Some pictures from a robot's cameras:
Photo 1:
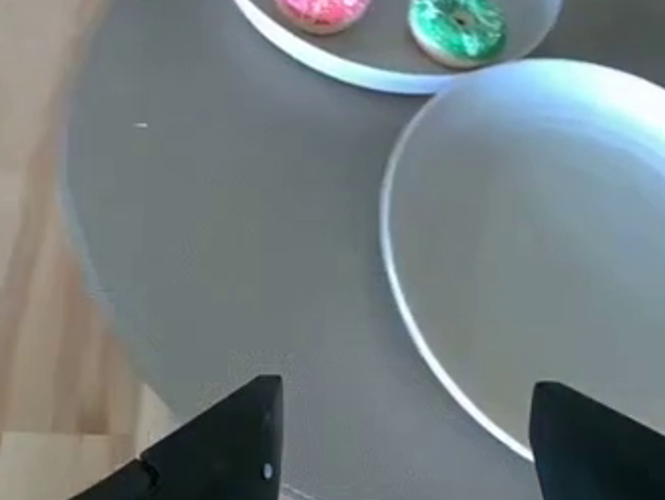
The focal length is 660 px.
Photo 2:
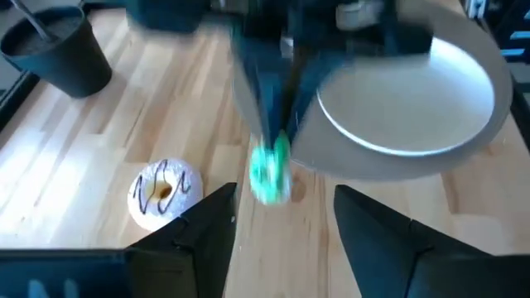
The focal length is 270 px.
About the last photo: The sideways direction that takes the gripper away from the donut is right.
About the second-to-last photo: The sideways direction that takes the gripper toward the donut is right.
